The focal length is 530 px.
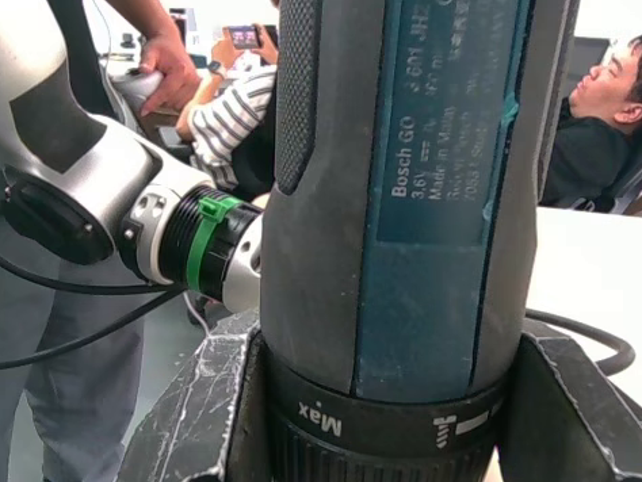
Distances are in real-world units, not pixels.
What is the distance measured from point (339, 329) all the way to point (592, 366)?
0.113ft

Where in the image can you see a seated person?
(626, 91)

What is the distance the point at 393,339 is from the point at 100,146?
8.82 inches

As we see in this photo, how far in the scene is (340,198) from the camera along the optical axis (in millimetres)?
61

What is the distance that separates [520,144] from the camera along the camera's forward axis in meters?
0.061

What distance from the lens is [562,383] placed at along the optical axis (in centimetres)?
6.4

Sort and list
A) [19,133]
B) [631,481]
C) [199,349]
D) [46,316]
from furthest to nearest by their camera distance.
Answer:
[46,316], [19,133], [199,349], [631,481]

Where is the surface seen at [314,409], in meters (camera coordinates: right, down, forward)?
(-0.001, 0.022, 0.070)

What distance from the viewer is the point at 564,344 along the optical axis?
73 mm

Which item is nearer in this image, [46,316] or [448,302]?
[448,302]

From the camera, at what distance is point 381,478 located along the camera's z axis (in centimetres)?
7.2

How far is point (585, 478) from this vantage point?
58 millimetres

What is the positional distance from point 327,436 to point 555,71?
2.11 inches

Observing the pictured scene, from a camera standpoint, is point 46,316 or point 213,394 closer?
point 213,394

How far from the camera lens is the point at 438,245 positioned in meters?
0.061

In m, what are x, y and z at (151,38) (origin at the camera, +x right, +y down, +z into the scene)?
(-0.227, -0.271, 0.734)

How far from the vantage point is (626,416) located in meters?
0.061
